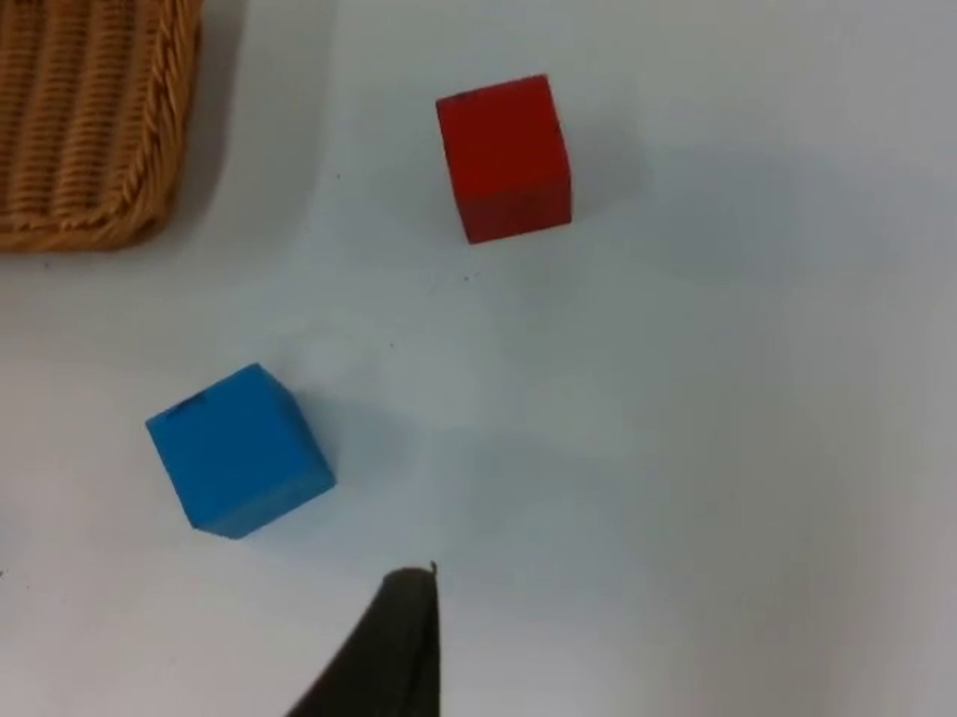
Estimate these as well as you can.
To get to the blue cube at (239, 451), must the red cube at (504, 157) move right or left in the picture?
Left.
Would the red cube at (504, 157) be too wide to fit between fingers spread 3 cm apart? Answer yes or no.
Yes.
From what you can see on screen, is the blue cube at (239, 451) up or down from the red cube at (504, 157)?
Down.
